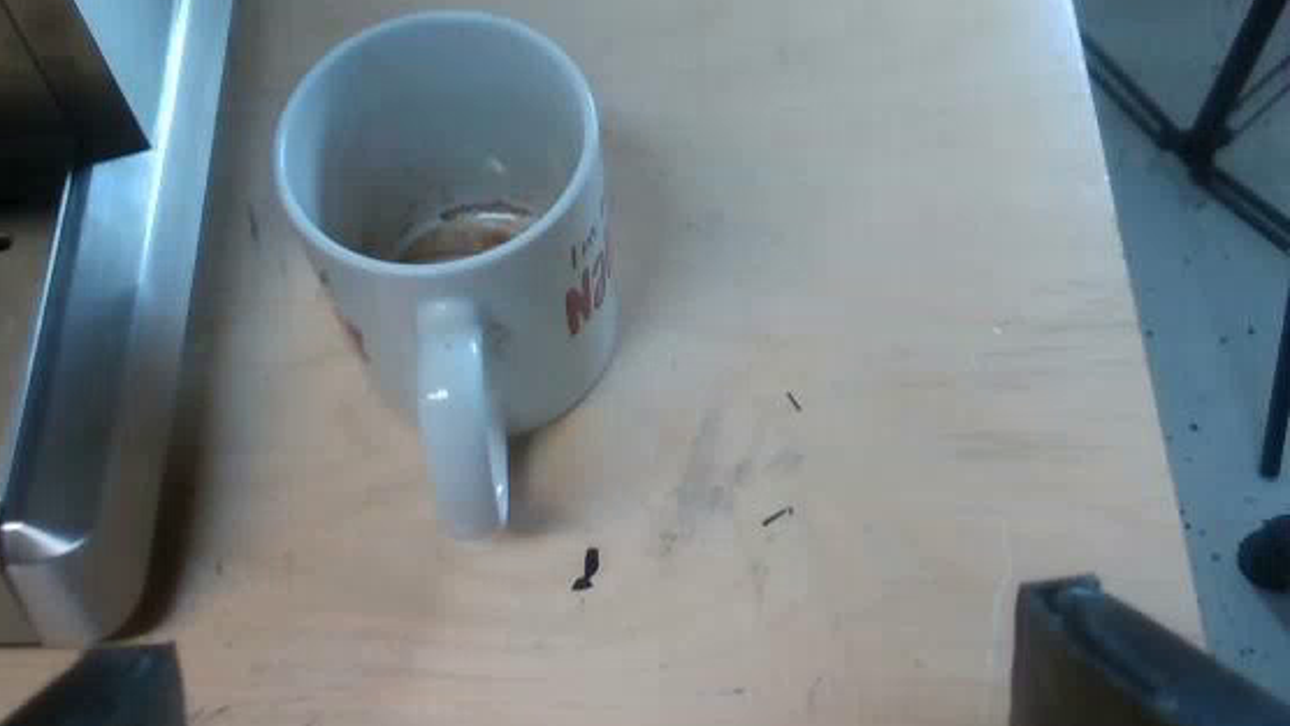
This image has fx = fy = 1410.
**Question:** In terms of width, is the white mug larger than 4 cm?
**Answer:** Yes

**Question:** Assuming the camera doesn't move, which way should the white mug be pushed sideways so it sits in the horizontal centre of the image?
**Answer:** Right

